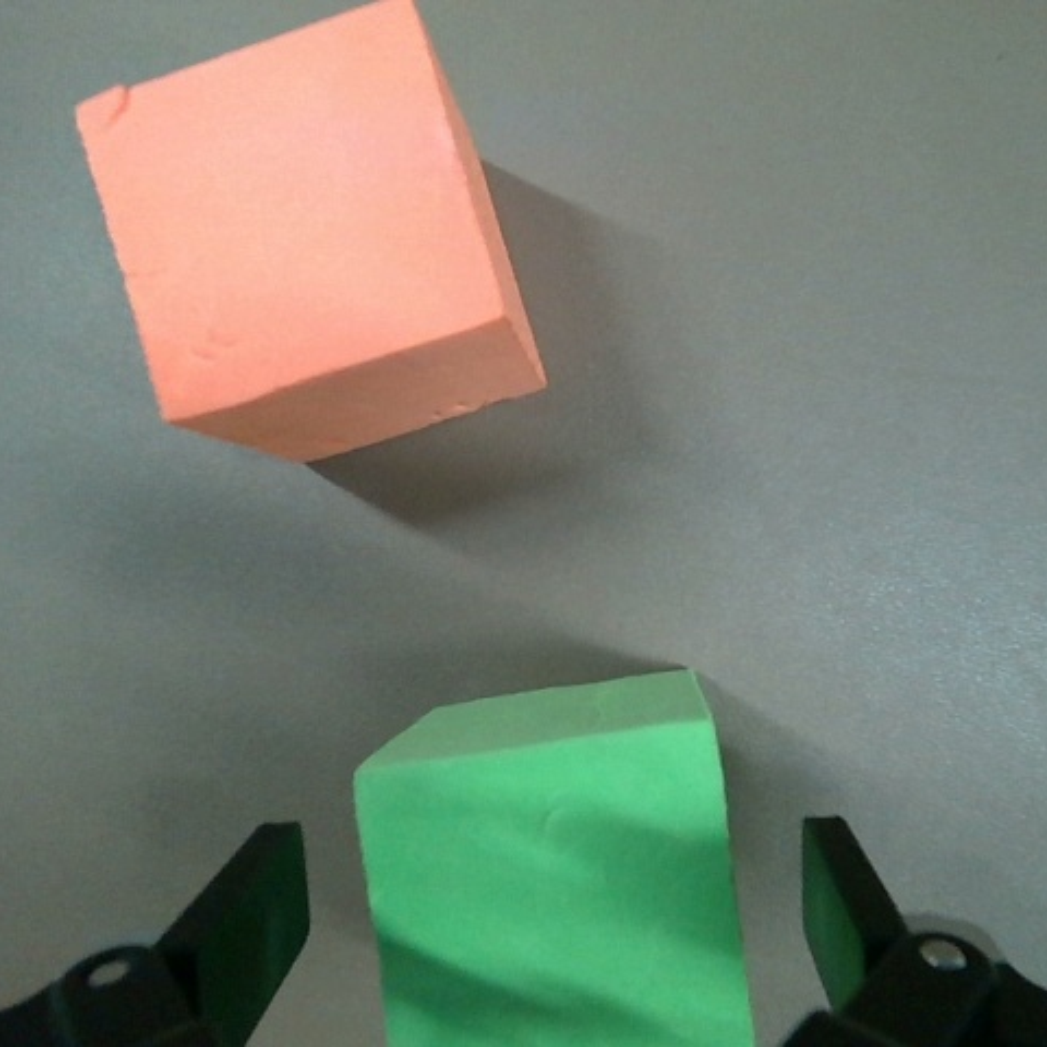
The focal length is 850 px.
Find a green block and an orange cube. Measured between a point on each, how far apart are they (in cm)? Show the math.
Green block: pixel (546, 827), depth ≈ 13.4 cm
Orange cube: pixel (304, 227), depth ≈ 14.3 cm
Difference across the image ≈ 10.7 cm
Depth difference = 14.3 − 13.4 = 0.9 cm
Distance = √(difference across the image² + depth difference²) = √(10.7² + 0.9²) = 10.7 cm
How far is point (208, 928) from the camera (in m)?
0.114
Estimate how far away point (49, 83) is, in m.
0.210
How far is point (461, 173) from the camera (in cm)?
14.2
